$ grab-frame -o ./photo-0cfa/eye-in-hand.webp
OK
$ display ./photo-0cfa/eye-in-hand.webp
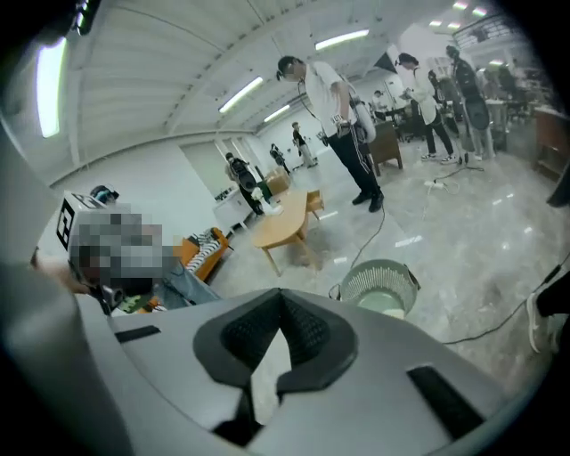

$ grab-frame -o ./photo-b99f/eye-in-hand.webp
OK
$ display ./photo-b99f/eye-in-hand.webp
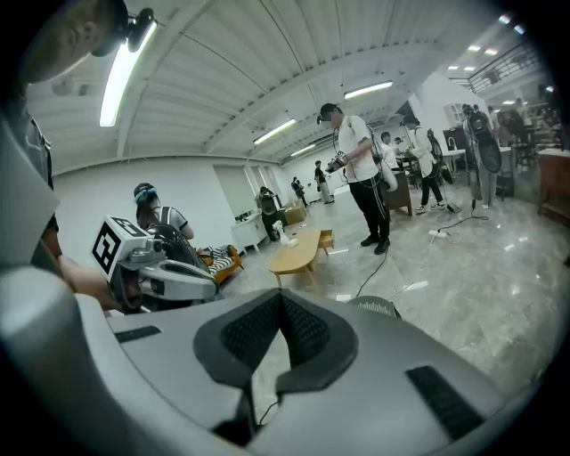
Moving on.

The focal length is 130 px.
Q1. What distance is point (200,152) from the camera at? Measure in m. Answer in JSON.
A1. {"result_m": 2.7}

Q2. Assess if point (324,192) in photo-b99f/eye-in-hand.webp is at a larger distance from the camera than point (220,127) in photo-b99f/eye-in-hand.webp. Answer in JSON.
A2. {"result": true}

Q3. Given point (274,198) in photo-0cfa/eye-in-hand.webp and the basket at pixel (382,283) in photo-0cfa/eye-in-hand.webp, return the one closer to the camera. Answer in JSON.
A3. {"result": "basket at pixel (382,283) in photo-0cfa/eye-in-hand.webp"}

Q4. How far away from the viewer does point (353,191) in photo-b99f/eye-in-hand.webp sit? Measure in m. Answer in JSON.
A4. {"result_m": 1.4}

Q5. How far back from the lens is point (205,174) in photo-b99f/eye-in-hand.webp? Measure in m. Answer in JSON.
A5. {"result_m": 2.9}

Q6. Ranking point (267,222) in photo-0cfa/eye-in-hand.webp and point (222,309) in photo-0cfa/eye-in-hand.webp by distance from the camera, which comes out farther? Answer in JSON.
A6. {"result": "point (267,222) in photo-0cfa/eye-in-hand.webp"}

